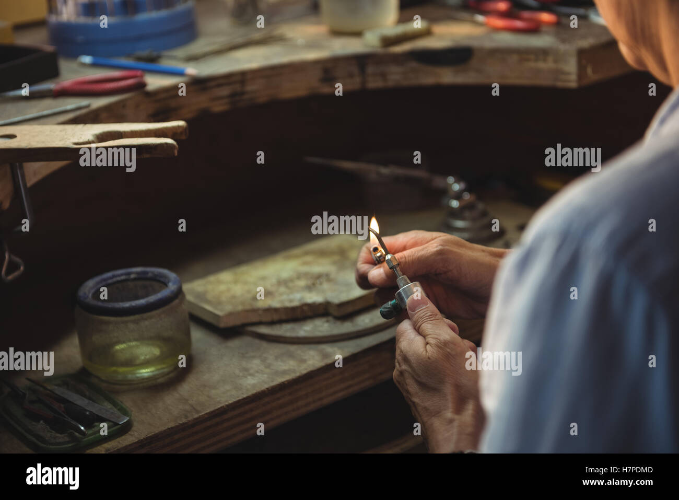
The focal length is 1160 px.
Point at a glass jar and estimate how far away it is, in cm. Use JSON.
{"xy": [132, 325], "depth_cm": 115.7}
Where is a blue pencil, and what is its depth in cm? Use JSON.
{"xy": [135, 65], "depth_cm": 136.5}
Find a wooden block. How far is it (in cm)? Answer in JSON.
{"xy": [284, 286], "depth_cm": 130.7}
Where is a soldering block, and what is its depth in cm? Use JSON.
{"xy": [395, 34], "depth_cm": 146.0}
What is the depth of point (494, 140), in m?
1.788
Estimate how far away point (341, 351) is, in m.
1.210
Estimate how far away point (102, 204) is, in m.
1.474
